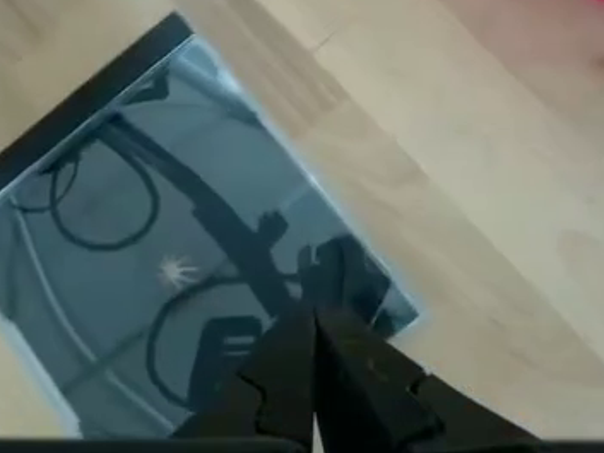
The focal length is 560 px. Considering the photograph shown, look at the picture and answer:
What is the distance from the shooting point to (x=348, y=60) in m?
0.216

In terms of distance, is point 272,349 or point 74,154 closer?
point 272,349

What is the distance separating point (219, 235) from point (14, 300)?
0.084m

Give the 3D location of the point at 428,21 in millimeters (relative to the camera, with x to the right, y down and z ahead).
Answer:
(48, -78, 217)

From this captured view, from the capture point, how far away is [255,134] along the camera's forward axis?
213 millimetres

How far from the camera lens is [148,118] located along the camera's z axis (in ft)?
0.706

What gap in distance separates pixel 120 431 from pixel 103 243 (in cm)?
7.0

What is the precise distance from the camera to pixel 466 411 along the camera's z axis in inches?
2.65

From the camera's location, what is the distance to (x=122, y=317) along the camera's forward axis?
206mm

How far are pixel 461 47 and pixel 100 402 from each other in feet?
0.621

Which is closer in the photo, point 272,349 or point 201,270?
point 272,349

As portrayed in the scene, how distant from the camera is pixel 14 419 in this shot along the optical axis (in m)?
0.204

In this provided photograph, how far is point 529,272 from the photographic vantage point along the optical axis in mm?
206

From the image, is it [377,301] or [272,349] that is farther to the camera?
[377,301]

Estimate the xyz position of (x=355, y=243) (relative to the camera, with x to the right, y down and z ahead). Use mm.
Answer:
(19, 6, 208)

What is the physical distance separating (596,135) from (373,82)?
0.082 m

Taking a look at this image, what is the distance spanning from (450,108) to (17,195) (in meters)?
0.170

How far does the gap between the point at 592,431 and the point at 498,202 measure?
0.085 meters

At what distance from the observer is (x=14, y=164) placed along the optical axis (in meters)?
0.215

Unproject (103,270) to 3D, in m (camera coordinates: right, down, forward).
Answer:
(-0.076, 0.017, 0.208)

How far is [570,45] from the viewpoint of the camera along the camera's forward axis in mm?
214
